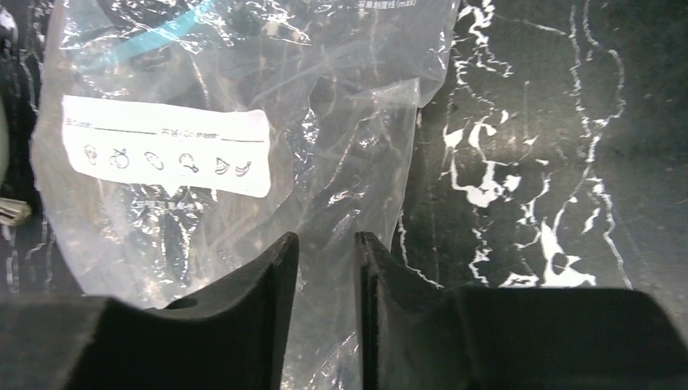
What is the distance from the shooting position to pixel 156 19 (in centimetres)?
17.4

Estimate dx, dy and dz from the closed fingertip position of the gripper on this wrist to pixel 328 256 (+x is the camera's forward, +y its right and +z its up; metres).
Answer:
(0.041, 0.000, -0.014)

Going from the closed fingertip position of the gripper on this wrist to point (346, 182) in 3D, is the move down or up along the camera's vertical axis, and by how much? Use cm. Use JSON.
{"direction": "up", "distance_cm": 2.6}

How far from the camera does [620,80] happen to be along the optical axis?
0.14 metres

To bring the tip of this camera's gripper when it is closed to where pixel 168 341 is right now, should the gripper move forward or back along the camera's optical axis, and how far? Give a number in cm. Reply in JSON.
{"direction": "back", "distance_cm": 10.9}

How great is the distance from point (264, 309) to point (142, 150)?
0.424 feet

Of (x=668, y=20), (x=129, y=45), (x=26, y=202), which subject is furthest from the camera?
(x=26, y=202)

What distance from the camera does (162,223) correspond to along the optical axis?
178 mm

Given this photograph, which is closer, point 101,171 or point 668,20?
point 668,20

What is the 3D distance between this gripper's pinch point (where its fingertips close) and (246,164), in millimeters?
54

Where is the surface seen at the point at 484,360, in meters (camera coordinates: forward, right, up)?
(0.031, 0.013, -0.014)

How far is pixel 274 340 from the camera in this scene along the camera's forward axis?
9.5 cm

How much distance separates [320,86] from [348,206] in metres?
0.06

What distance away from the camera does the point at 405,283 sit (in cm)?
8.9

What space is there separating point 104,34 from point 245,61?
2.92 inches

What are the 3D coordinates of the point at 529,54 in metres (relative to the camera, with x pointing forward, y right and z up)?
(0.156, 0.083, 0.064)

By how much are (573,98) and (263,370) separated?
0.526ft

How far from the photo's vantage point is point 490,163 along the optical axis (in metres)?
0.17

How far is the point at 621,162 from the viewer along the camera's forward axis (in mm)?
146

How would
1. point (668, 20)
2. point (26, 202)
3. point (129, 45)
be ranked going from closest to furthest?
point (668, 20) < point (129, 45) < point (26, 202)

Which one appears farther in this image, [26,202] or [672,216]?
[26,202]

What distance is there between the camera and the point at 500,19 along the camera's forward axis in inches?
6.29

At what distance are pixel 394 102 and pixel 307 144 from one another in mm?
50

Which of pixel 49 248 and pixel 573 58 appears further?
pixel 49 248

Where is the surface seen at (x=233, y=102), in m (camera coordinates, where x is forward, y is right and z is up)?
(0.167, -0.053, 0.046)

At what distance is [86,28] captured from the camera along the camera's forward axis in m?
0.18

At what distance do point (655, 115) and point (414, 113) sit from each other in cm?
9.9
